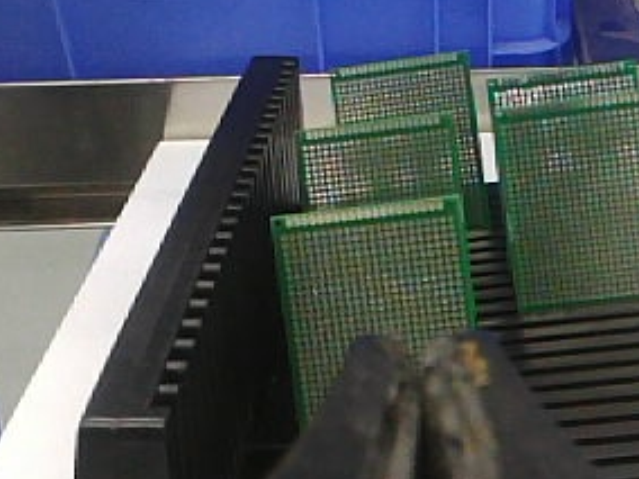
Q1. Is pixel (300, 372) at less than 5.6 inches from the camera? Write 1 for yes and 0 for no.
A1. 0

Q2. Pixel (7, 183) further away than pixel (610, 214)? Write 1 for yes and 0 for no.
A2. 1

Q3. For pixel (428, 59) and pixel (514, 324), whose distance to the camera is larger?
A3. Pixel (428, 59).

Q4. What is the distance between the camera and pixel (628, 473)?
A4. 12.5 inches.

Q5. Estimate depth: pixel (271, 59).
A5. 17.8 inches.

